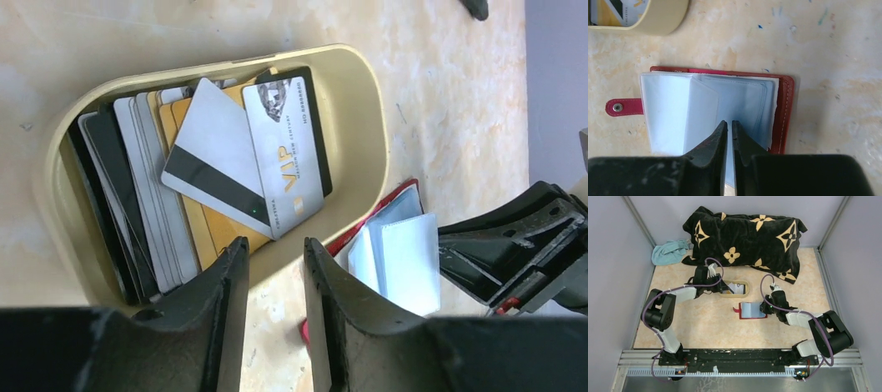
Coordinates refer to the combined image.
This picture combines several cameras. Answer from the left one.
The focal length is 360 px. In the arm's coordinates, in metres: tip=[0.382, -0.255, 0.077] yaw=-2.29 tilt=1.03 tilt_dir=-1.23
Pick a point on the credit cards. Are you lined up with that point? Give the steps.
Credit cards: at (208, 175)
Where the gripper would land if it went straight down: (203, 232)
Offset right in the picture ≈ -0.011 m
Offset up in the picture ≈ 0.030 m
Picture right, in the arm's axes = (cos(yaw), sin(yaw)) = (cos(-2.29), sin(-2.29)) = (-0.659, -0.752)
Picture up, in the arm's axes = (-sin(yaw), cos(yaw)) = (0.752, -0.659)
Move = offset right · picture right + offset up · picture up = -0.011 · (-0.659, -0.752) + 0.030 · (0.752, -0.659) = (0.030, -0.011) m
Target = tip + move = (0.382, -0.255) + (0.030, -0.011) = (0.412, -0.266) m
Length of the move = √(0.030² + (-0.011)²) = 0.032 m
Lined up (within 0.02 m)? 0.032 ≥ 0.02, so no
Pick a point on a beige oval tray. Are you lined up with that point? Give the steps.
Beige oval tray: at (359, 125)
Where the gripper would land if it went straight down: (203, 232)
Offset right in the picture ≈ 0.098 m
Offset up in the picture ≈ 0.066 m
Picture right, in the arm's axes = (cos(yaw), sin(yaw)) = (cos(-2.29), sin(-2.29)) = (-0.659, -0.752)
Picture up, in the arm's axes = (-sin(yaw), cos(yaw)) = (0.752, -0.659)
Move = offset right · picture right + offset up · picture up = 0.098 · (-0.659, -0.752) + 0.066 · (0.752, -0.659) = (-0.015, -0.117) m
Target = tip + move = (0.382, -0.255) + (-0.015, -0.117) = (0.367, -0.372) m
Length of the move = √((-0.015)² + (-0.117)²) = 0.118 m
Lined up (within 0.02 m)? 0.118 ≥ 0.02, so no
